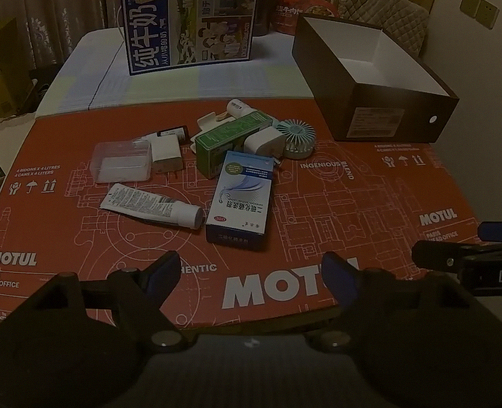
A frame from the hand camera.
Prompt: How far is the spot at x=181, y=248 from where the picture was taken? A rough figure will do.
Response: 0.33 meters

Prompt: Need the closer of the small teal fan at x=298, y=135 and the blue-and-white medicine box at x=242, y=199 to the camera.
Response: the blue-and-white medicine box

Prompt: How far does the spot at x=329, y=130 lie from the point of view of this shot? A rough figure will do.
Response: 0.48 meters

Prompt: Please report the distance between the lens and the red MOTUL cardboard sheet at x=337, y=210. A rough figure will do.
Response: 0.38 meters

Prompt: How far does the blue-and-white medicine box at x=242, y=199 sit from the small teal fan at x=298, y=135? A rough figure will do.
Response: 0.15 meters

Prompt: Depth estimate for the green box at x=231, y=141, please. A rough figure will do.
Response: 0.37 meters

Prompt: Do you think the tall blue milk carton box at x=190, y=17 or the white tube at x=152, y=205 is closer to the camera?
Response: the white tube

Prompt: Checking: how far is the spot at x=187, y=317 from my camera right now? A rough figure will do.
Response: 0.28 meters

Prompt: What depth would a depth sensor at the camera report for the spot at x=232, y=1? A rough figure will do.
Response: 0.47 meters

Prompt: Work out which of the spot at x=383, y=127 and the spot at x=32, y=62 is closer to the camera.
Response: the spot at x=383, y=127

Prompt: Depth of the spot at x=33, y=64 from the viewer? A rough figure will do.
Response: 1.31 meters

